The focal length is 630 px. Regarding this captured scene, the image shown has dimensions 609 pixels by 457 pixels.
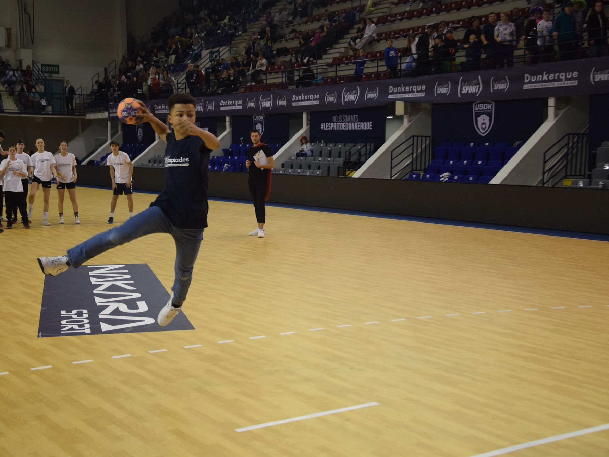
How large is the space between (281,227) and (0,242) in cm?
597

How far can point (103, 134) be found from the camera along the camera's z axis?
36859 mm

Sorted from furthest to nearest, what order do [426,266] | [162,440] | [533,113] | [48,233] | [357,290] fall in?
[533,113], [48,233], [426,266], [357,290], [162,440]

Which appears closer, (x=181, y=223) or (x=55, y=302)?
(x=181, y=223)

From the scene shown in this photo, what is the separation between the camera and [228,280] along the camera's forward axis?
843 cm

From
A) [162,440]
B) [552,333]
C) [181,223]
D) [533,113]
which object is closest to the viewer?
[162,440]

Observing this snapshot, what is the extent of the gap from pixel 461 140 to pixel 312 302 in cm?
1325

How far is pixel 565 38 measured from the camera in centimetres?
1578

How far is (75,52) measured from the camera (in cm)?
3698

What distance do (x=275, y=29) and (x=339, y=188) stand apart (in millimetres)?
12852

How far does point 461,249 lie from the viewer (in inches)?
455

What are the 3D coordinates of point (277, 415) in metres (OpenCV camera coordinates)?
(-0.17, 1.19, 4.00)

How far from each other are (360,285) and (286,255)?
251 centimetres

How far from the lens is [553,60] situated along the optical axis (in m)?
16.2

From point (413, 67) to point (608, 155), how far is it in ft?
22.3

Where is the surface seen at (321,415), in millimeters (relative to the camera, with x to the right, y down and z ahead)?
(111, 1191, 4011)

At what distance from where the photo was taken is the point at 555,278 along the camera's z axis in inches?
351

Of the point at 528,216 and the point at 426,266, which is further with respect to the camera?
the point at 528,216

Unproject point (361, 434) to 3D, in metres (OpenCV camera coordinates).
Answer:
(0.34, 1.22, 3.73)

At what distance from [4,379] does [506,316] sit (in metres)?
4.86

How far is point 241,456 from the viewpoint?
341 cm

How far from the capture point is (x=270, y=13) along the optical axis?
3033 cm

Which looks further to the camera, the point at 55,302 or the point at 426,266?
the point at 426,266
